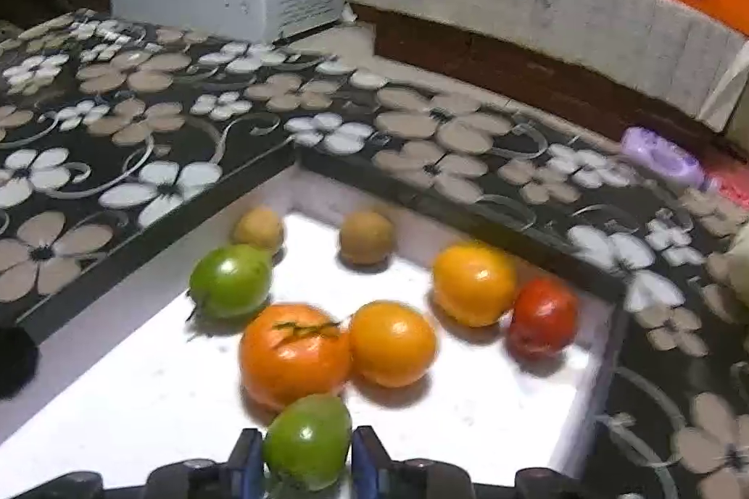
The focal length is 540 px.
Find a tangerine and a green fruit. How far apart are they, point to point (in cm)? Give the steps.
Tangerine: at (293, 352), depth ≈ 17.7 cm
Green fruit: at (309, 437), depth ≈ 13.7 cm
Offset in the image plane ≈ 2.0 cm
Depth offset = 17.7 - 13.7 = 4.0 cm
Total distance = √(offset in the image plane² + depth offset²) = √(2.0² + 4.0²) = 4.5 cm
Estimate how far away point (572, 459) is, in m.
0.147
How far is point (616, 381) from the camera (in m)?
0.215
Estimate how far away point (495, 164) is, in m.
0.338
